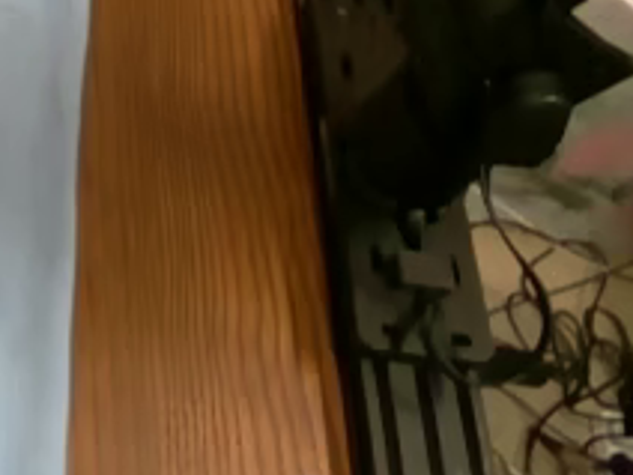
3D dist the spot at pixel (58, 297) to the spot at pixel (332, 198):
14.0 centimeters
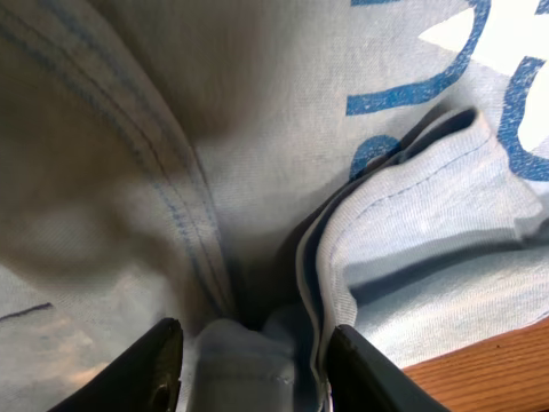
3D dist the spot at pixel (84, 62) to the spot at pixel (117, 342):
8.3 centimeters
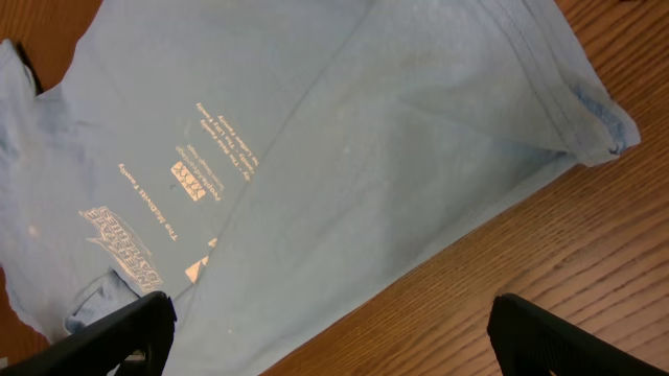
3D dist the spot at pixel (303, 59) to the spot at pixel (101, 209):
29.2 centimeters
